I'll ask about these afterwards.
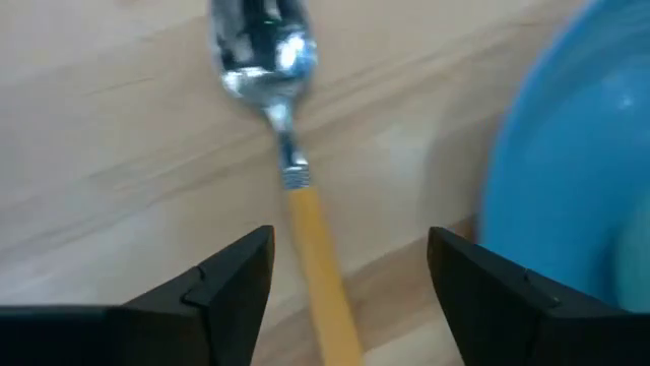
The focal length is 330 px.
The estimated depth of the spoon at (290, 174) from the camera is 15 cm.
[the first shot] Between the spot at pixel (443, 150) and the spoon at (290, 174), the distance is 8 cm.
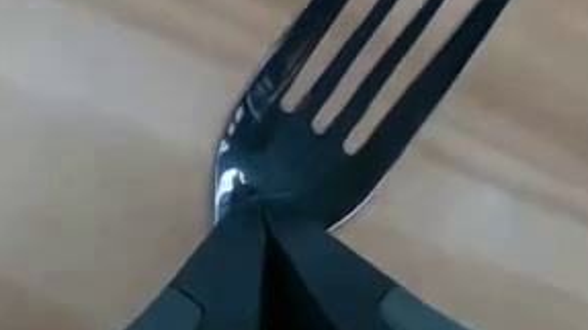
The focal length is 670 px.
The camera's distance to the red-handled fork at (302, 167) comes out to 12 cm.
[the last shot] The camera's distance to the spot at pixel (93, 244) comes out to 12 cm.
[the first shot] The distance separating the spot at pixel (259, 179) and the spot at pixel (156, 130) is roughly 5 cm.
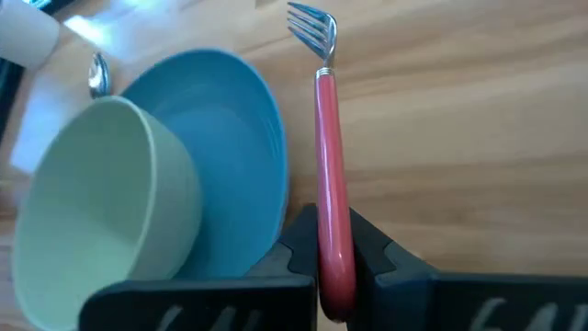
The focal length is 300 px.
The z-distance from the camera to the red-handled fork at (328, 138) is 9 cm.
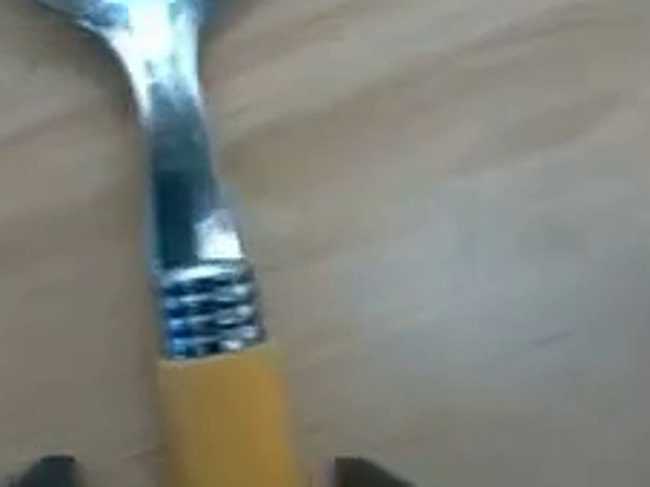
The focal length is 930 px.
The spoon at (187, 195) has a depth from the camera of 9 cm.
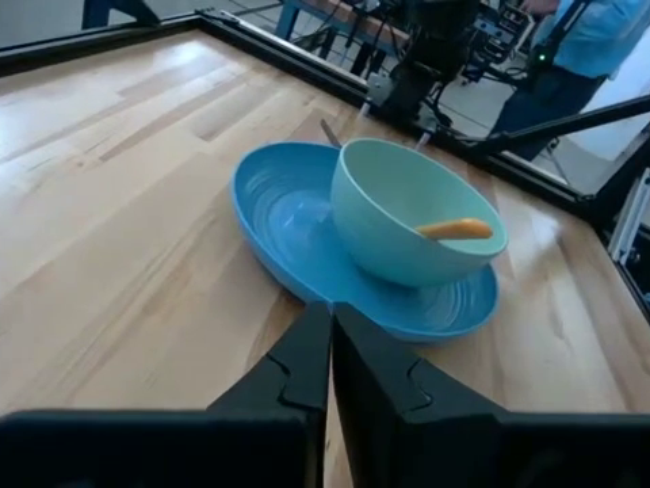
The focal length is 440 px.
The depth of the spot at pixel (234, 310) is 29 cm.
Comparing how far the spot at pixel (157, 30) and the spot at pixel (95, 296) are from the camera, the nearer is the spot at pixel (95, 296).
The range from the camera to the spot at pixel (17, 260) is 25 cm.
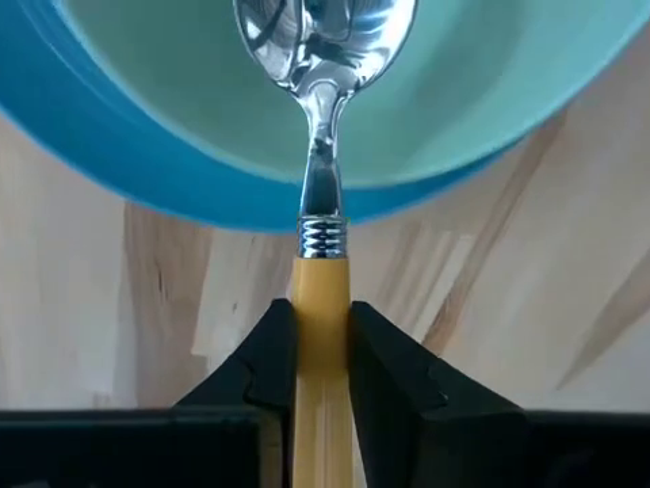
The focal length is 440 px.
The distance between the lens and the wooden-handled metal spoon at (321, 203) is 10 cm.
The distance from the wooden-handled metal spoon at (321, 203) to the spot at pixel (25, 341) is 23 cm.
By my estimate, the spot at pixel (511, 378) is 29 cm from the camera.
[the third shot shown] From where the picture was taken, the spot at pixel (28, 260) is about 21 cm away.
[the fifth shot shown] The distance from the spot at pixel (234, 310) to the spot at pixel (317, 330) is 22 cm.
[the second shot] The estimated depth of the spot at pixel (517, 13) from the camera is 12 cm.
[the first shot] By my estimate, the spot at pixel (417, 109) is 16 cm from the camera.
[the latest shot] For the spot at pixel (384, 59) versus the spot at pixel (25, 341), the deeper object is the spot at pixel (25, 341).
